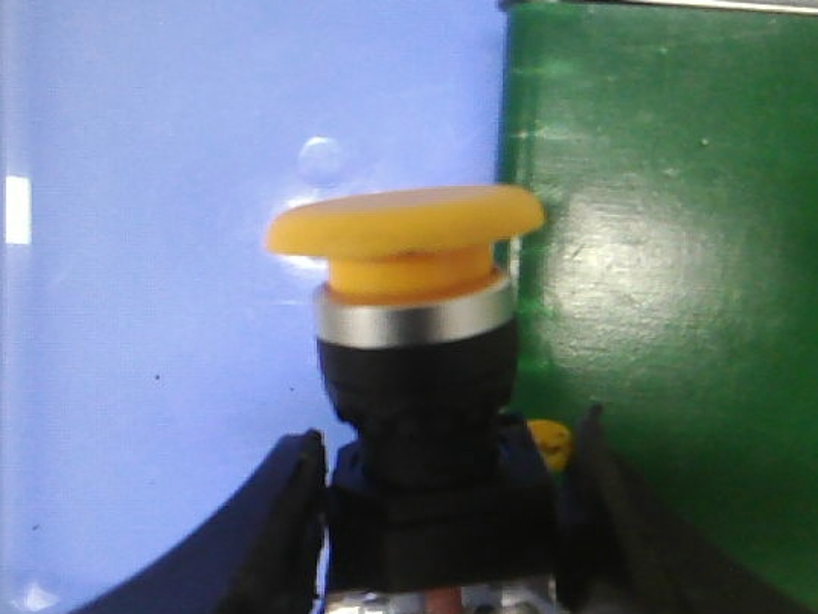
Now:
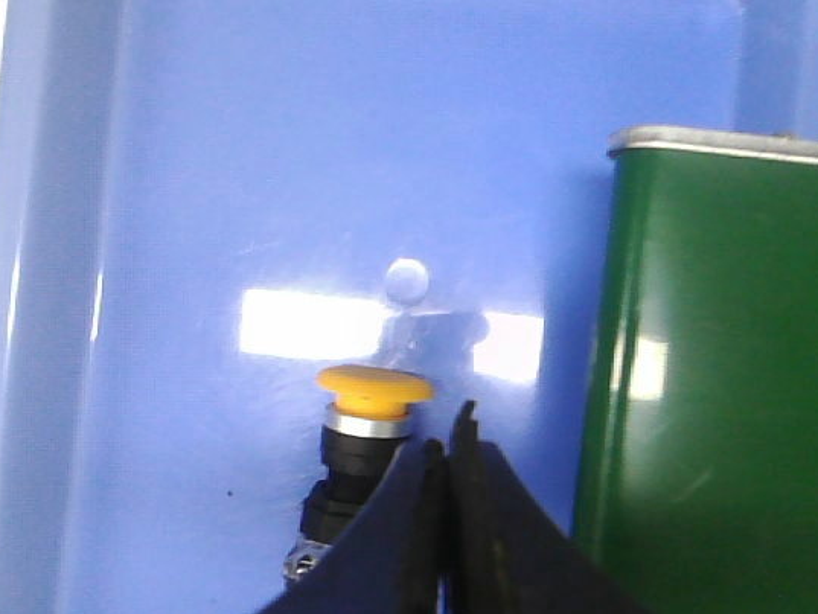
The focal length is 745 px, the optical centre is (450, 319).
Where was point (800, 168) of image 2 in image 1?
[703, 10]
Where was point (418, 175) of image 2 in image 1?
[329, 46]
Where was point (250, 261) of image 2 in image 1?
[161, 144]
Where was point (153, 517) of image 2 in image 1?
[87, 405]
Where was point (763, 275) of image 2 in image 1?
[663, 132]
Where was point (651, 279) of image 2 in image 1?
[543, 142]
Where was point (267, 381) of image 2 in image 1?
[188, 269]
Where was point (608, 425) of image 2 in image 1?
hidden
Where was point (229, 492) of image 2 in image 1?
[159, 380]
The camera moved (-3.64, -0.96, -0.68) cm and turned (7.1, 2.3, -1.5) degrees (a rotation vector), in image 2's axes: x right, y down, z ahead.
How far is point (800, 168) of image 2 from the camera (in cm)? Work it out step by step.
Same point in image 1: (703, 10)
Lens distortion: small
Corrected for the turn = (703, 10) rotated by (-7.1, -2.3, 1.5) degrees = (667, 122)
Disparity in x = 667 - 800 = -133 px
Pixels from centre = 667 - 450 = 217 px
Depth = (focal length * move right - pixels from centre * move ahead) / disparity = (745 * (-3.64) - 217 * (-0.68)) / (-133) = (-2711.8 - (-147.56)) / (-133) = -2564.24 / (-133) = 19.3 cm
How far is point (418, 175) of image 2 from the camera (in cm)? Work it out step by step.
Same point in image 1: (329, 46)
Lens distortion: small
Corrected for the turn = (329, 46) rotated by (-7.1, -2.3, 1.5) degrees = (309, 142)
Disparity in x = 309 - 418 = -109 px
Pixels from centre = 309 - 450 = -141 px
Depth = (focal length * move right - pixels from centre * move ahead) / disparity = (745 * (-3.64) - (-141) * (-0.68)) / (-109) = (-2711.8 - 95.88) / (-109) = -2807.68 / (-109) = 25.8 cm
